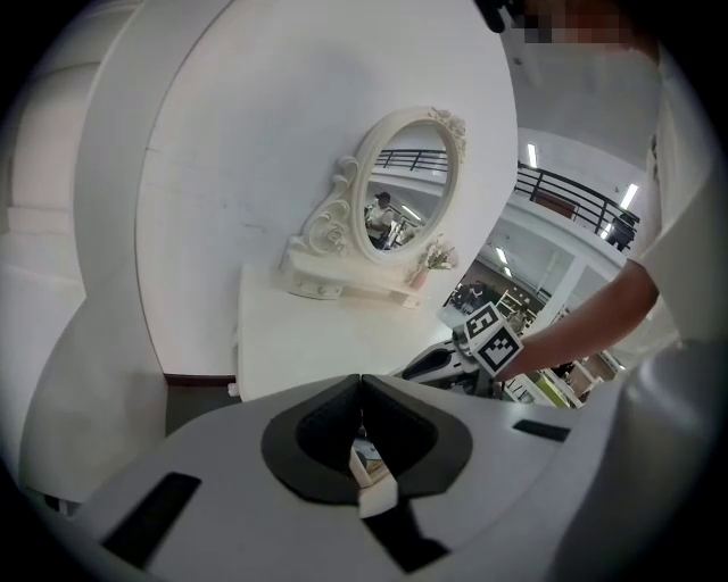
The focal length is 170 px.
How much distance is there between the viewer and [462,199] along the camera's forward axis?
2.522 ft

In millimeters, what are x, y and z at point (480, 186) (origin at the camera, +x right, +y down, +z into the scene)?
(689, -610, 798)

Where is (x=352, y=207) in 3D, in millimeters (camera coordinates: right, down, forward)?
(-33, -266, 513)

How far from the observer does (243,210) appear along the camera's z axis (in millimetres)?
398

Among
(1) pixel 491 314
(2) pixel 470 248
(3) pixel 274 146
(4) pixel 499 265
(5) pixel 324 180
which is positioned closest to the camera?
(1) pixel 491 314

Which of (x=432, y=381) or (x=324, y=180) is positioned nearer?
(x=432, y=381)

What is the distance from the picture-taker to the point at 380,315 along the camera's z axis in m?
0.641

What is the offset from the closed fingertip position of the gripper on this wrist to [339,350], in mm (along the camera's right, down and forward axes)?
(-61, 85, 276)

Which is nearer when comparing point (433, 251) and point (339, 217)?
point (339, 217)

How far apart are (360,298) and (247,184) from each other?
0.531 m

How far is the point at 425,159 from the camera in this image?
22.16 inches

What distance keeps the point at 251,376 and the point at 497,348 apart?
1.219 ft

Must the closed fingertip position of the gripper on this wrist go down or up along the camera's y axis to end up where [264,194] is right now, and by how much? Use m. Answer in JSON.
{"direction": "up", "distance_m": 0.321}

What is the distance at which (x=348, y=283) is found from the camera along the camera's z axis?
548mm

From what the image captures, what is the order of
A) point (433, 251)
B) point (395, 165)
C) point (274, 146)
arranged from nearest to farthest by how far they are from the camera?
point (274, 146)
point (395, 165)
point (433, 251)

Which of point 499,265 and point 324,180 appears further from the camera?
point 499,265

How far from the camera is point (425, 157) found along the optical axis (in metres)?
0.555

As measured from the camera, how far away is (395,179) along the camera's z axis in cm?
55.5

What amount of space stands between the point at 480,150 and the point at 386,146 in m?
0.623

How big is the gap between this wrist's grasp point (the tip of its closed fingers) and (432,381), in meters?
0.189

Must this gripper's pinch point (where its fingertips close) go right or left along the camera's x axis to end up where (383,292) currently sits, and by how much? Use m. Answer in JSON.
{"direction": "right", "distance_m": 0.086}

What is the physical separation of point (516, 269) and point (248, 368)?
635.7 cm

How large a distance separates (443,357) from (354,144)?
60.9 centimetres

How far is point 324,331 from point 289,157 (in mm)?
476

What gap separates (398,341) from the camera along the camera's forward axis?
0.549 m

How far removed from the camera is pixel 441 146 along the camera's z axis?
55.0 cm

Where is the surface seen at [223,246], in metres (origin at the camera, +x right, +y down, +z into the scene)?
(-0.408, -0.133, 0.417)
